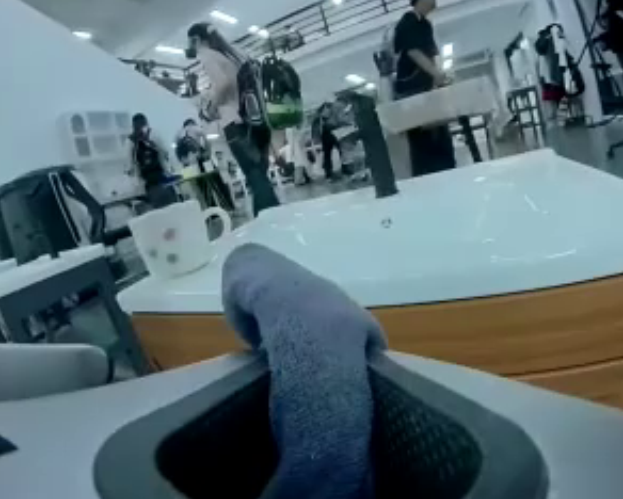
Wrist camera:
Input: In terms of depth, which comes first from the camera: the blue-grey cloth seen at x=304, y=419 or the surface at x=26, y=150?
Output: the blue-grey cloth seen at x=304, y=419
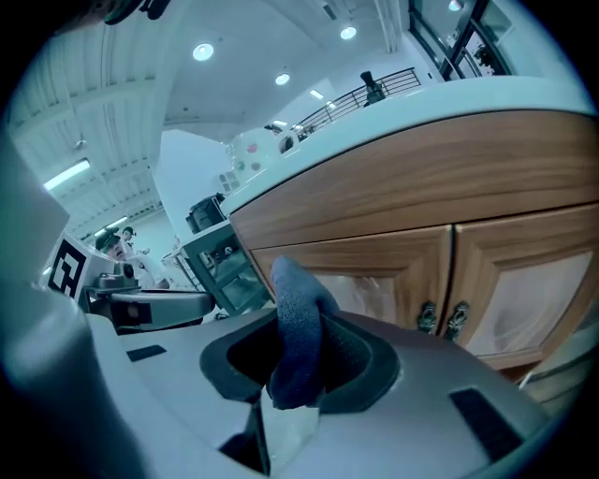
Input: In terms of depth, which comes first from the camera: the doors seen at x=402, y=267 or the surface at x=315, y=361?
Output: the surface at x=315, y=361
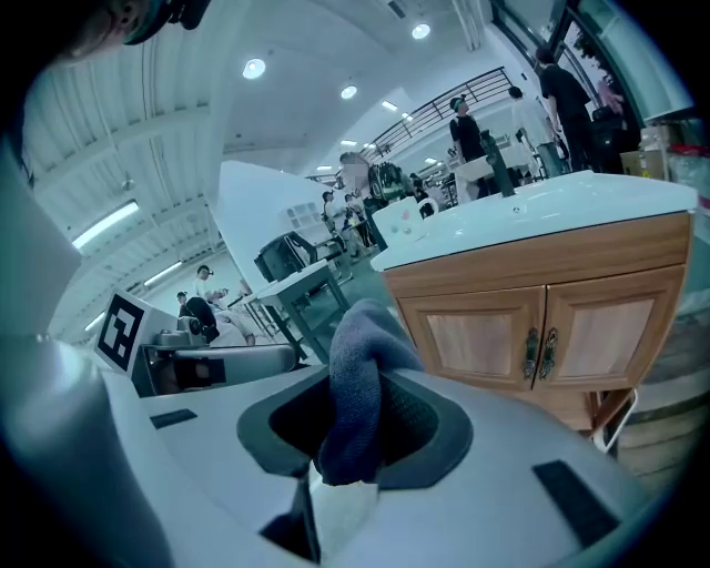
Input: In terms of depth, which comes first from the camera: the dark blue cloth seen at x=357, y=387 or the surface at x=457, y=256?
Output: the dark blue cloth seen at x=357, y=387
